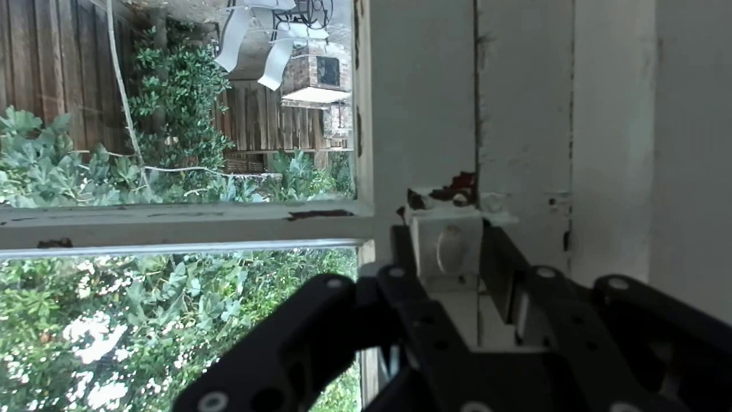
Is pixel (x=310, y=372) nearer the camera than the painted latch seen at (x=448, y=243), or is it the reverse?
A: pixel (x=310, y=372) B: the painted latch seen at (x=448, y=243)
A
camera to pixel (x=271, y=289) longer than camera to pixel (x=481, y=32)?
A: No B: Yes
B
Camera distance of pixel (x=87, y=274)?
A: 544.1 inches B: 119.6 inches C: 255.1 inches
B
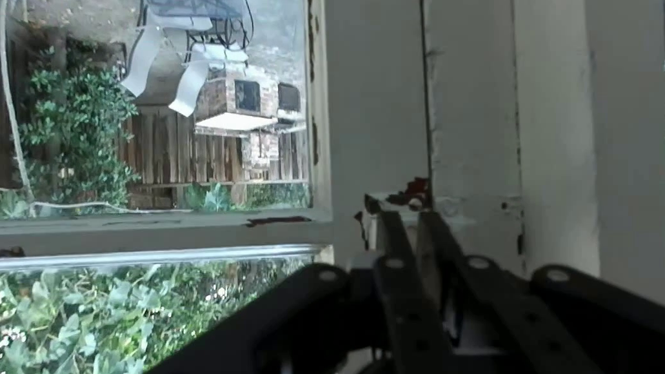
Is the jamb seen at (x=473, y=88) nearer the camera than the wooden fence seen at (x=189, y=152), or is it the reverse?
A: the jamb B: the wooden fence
A
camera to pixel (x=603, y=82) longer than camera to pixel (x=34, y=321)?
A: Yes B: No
B
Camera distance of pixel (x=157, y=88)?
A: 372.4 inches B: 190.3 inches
B
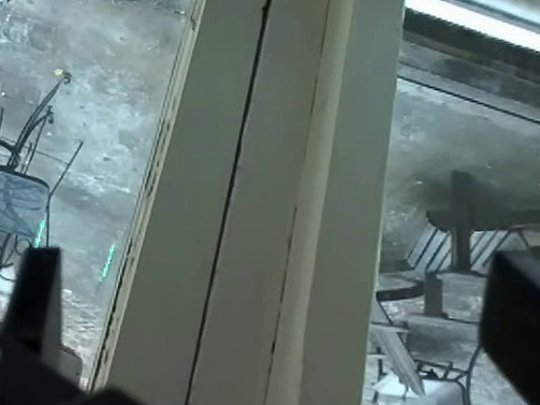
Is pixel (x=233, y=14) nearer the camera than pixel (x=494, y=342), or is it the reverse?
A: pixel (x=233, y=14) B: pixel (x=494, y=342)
B
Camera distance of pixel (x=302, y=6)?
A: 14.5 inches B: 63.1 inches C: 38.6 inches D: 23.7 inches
D
